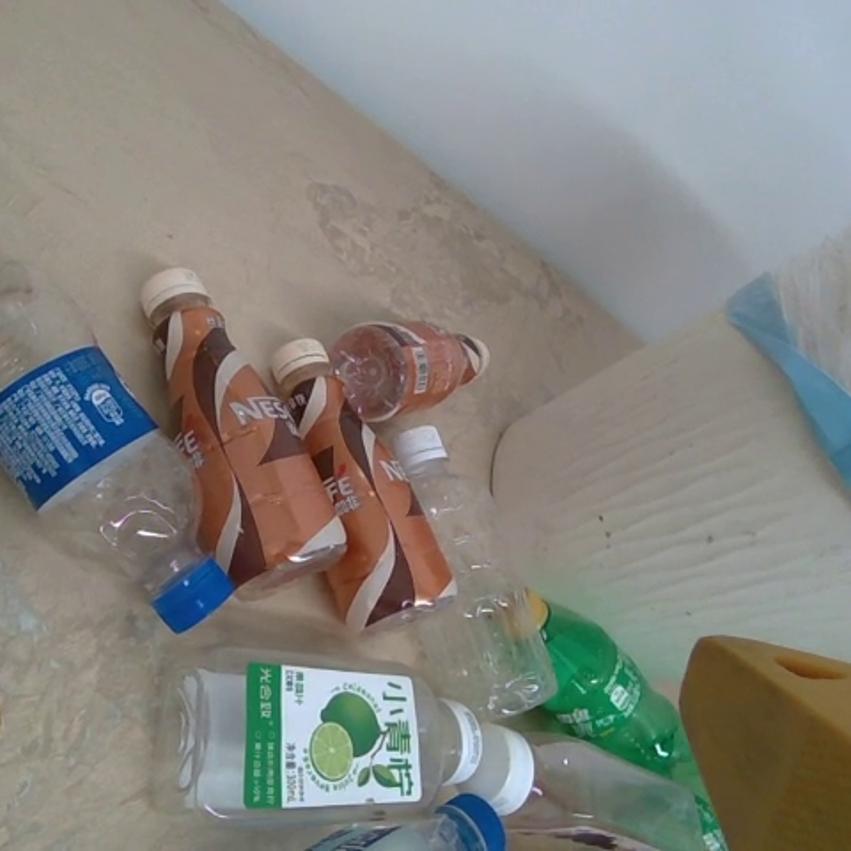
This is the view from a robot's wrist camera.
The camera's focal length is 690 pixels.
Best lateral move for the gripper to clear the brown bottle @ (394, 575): left.
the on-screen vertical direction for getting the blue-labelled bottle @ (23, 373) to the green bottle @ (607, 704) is down
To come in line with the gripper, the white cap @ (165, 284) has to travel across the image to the right.
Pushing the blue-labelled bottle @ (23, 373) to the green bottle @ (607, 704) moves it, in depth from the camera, farther
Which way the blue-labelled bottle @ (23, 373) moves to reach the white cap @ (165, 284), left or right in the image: right.
